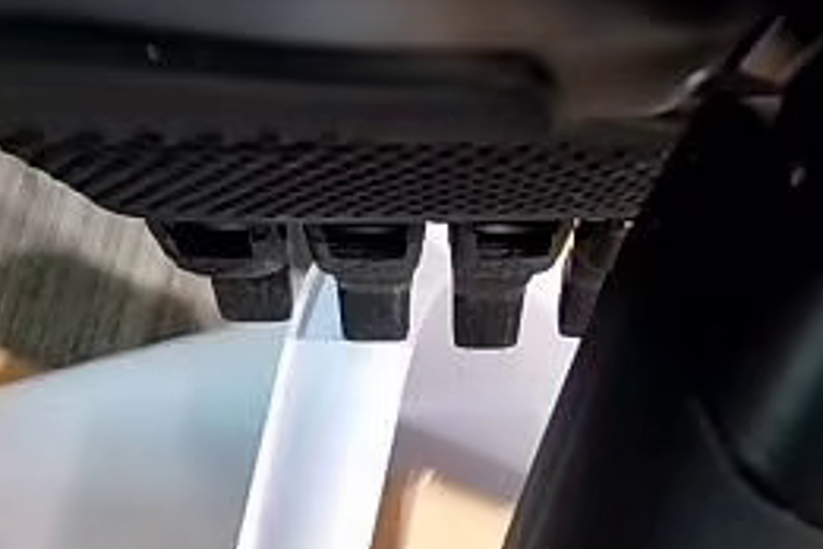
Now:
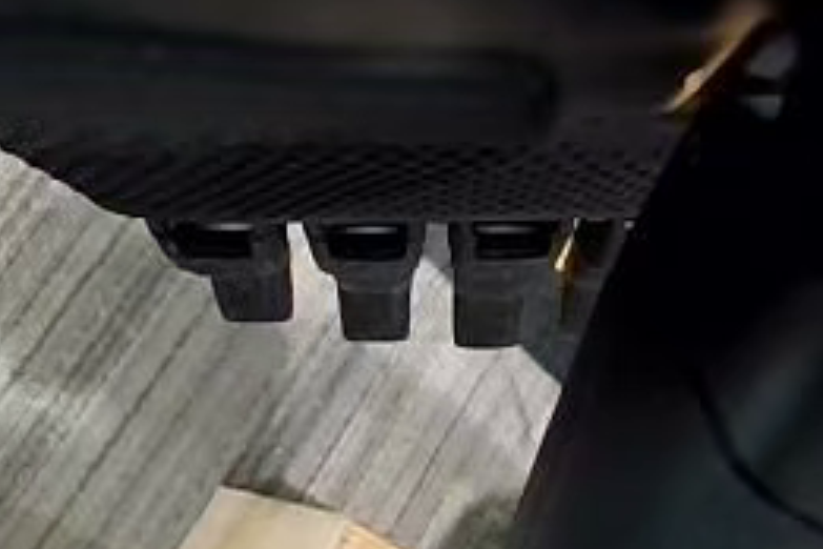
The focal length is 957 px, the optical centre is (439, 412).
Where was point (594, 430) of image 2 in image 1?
on the gripper
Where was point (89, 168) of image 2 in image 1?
on the gripper
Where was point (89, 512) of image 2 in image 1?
out of view
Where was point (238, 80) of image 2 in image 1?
on the gripper
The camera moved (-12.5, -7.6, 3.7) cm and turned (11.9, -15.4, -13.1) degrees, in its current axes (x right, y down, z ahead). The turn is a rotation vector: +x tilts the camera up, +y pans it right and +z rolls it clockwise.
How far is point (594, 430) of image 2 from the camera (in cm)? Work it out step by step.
Same point in image 1: it moves with the camera, so can't triangulate
Depth ≈ 6.7 cm
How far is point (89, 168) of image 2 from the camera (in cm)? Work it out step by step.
Same point in image 1: it moves with the camera, so can't triangulate
Depth ≈ 8.9 cm
